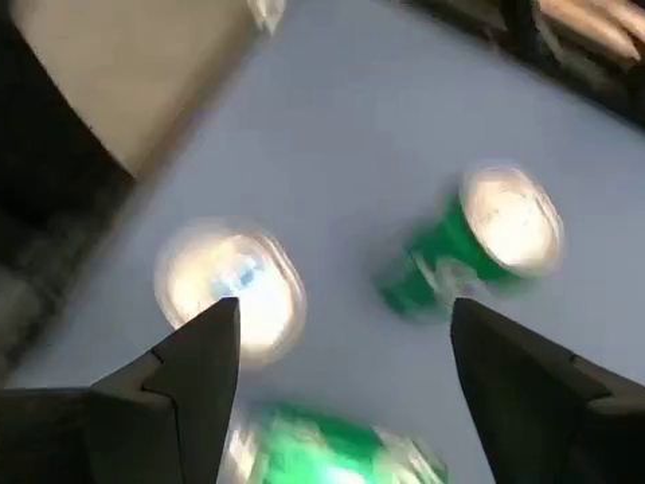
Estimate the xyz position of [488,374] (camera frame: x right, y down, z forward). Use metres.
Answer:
(0.033, 0.026, 0.087)

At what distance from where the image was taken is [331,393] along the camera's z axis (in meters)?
0.293

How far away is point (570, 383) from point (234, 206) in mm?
282

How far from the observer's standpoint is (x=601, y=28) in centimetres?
46.7

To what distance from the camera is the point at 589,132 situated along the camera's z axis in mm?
441

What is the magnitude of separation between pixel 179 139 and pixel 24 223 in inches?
11.34

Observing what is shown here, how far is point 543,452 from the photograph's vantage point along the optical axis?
72 millimetres

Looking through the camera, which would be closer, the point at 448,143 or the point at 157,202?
the point at 157,202

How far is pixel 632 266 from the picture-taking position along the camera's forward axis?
39.4 centimetres

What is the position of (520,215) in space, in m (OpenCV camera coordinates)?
(0.102, -0.014, 0.229)

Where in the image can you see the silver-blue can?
(233, 291)

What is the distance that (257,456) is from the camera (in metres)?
0.213

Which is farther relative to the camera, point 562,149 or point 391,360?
point 562,149

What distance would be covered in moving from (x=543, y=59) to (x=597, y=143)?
0.099 m

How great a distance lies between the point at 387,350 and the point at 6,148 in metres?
0.478

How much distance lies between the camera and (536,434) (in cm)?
7.3

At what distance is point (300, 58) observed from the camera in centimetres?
39.0

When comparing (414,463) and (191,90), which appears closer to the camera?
(414,463)
